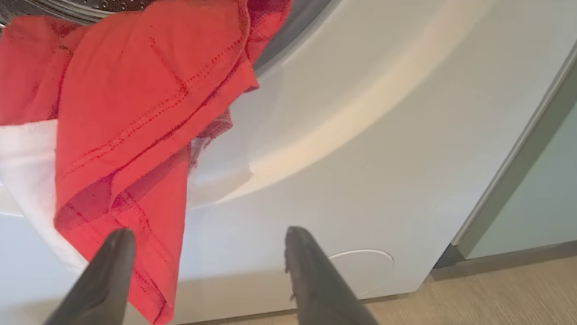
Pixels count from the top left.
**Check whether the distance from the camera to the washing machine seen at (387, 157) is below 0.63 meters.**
yes

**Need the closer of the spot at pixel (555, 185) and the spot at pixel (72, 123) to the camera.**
spot at pixel (72, 123)

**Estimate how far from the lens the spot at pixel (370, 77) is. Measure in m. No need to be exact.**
0.28

